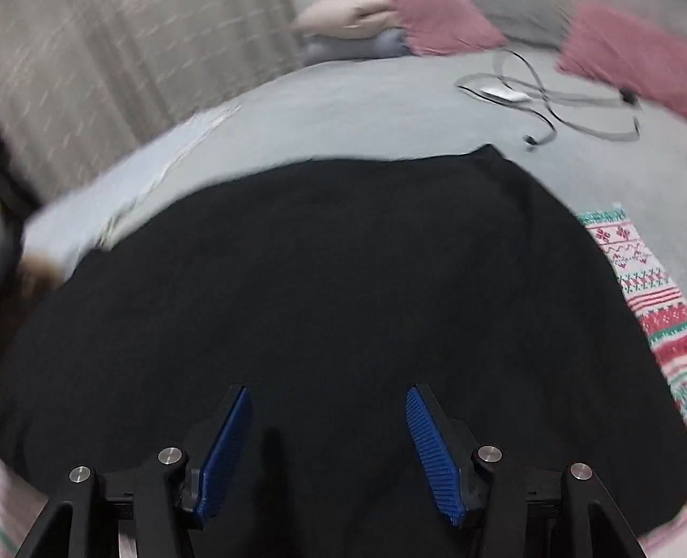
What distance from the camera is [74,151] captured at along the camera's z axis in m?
1.34

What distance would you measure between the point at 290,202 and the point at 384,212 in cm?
8.8

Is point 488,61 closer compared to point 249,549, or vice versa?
point 249,549

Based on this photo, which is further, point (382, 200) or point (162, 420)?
point (382, 200)

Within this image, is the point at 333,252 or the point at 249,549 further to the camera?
the point at 333,252

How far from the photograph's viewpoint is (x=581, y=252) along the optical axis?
6.52 inches

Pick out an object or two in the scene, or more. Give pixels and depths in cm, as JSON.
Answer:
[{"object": "grey sheet", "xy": [383, 108], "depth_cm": 54.3}]

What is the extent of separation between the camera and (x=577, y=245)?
0.556 ft

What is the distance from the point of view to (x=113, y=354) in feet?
0.65

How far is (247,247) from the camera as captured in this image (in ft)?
0.80

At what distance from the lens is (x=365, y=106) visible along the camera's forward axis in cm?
57.3

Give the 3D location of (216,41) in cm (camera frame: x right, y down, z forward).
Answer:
(-77.7, -153.6, 156.7)

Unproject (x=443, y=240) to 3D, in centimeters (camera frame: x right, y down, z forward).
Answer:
(6.3, -2.5, 19.9)

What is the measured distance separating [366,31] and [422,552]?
1.32 m

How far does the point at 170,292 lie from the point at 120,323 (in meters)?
0.05

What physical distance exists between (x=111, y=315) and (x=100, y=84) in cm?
196.7

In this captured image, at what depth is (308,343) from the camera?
0.17m

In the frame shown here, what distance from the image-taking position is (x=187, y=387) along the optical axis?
0.16 meters
